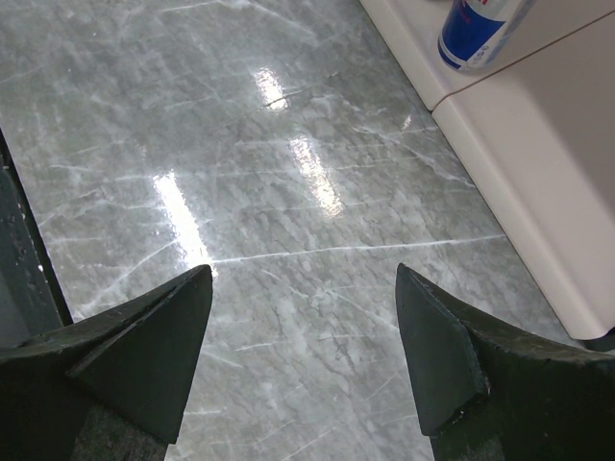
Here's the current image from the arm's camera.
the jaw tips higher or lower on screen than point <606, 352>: higher
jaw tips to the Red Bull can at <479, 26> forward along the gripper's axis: 21.0 cm
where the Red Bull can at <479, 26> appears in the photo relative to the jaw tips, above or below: above
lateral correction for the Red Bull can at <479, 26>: right by 12.5 cm
